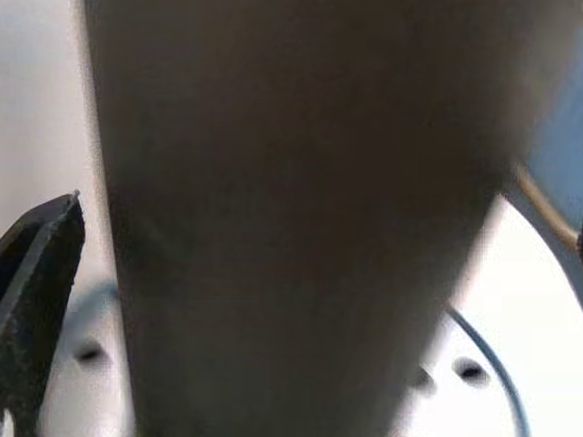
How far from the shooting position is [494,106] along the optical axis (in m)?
0.094

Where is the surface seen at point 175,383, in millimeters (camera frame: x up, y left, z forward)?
(-32, 22, 130)

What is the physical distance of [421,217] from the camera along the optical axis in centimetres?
10.3

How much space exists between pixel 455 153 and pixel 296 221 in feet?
0.080

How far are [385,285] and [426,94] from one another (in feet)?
0.115

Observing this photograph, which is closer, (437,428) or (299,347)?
(299,347)

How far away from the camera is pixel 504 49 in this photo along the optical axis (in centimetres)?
8.8

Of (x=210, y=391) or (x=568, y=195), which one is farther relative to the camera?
(x=568, y=195)

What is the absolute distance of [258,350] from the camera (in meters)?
0.117

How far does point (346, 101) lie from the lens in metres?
0.087

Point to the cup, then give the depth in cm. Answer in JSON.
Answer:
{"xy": [309, 225], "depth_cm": 10.0}

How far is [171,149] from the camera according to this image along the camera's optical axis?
98 millimetres

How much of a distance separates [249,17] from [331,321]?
0.053 meters

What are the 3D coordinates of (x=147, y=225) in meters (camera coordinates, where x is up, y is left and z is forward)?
(-0.001, 0.024, 0.111)

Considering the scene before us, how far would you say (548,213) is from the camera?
27.49 inches

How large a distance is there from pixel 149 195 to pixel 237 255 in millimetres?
17

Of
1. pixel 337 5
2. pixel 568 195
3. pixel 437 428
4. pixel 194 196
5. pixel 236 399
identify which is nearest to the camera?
pixel 337 5

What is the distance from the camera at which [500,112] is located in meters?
0.096
